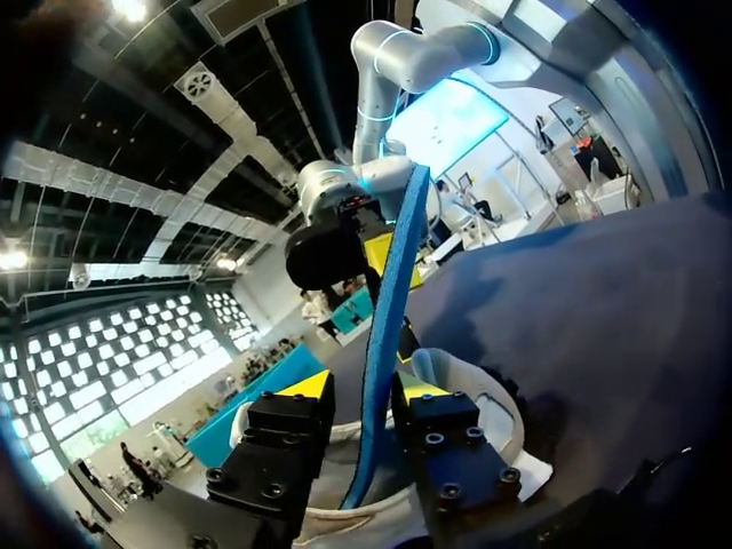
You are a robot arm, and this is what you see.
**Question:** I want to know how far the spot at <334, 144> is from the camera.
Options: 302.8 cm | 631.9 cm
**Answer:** 631.9 cm

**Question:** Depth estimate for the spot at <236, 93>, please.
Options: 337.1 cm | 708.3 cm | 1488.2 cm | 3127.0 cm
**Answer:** 337.1 cm

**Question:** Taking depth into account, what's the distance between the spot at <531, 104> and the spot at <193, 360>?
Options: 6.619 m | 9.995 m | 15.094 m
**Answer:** 9.995 m

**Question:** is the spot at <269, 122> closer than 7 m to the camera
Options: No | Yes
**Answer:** Yes

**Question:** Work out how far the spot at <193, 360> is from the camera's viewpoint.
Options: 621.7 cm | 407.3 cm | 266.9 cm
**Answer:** 621.7 cm

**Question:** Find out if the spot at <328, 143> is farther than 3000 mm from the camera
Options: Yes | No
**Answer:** Yes

